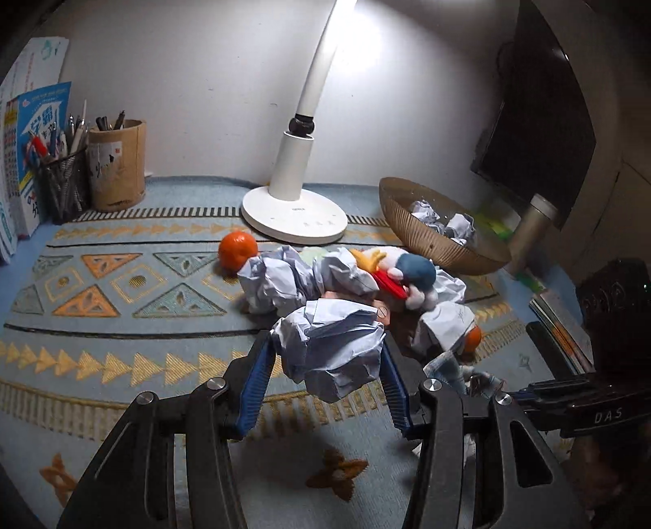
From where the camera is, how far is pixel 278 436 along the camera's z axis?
0.136m

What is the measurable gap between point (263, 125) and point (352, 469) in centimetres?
44.6

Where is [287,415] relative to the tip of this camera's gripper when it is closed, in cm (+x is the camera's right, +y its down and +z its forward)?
(-2.4, 6.4, 2.0)

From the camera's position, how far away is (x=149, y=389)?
0.421 feet

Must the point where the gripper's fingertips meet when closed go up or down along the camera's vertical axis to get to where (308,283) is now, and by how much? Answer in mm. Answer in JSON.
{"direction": "up", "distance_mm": 25}

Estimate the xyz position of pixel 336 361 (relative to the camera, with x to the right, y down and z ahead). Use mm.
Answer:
(6, 38, 100)

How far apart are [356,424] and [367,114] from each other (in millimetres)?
463

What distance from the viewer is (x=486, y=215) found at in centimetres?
62.8

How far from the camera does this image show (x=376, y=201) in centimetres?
49.7

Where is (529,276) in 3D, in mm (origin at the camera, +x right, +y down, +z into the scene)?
(537, 14, 482)

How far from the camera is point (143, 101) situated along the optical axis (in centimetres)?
24.1

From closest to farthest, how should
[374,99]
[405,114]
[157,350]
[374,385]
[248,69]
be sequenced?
[157,350] < [374,385] < [248,69] < [374,99] < [405,114]

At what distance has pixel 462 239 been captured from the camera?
1.214ft

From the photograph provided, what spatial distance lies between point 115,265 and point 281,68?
14.12 inches

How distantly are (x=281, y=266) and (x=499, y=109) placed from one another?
1.703 ft

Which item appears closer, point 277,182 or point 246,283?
point 246,283

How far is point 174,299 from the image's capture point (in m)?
0.195

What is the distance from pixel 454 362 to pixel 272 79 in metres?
0.426

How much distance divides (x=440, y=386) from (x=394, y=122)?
481 mm

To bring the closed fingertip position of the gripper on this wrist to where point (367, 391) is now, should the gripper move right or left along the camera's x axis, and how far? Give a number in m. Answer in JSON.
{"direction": "right", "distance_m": 0.036}

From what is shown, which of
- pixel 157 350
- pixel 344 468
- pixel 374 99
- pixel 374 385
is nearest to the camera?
pixel 344 468

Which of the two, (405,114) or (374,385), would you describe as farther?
(405,114)

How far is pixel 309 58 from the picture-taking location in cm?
28.8

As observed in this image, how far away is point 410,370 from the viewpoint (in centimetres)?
8.6

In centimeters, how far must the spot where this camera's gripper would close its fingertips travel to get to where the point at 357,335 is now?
3.0

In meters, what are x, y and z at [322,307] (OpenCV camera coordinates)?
(0.000, 0.016, 0.109)

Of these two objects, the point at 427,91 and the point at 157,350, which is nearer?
the point at 157,350
